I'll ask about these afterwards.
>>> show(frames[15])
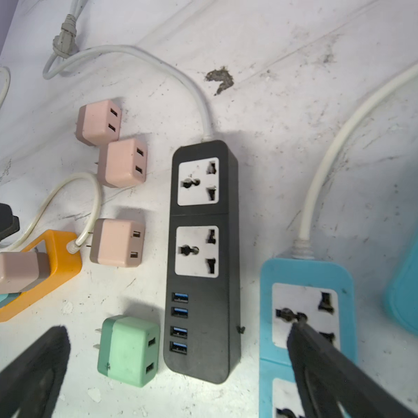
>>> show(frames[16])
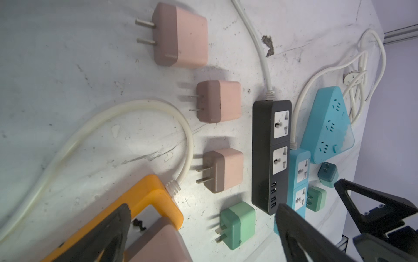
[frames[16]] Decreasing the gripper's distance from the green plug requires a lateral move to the right.
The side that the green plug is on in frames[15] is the left.
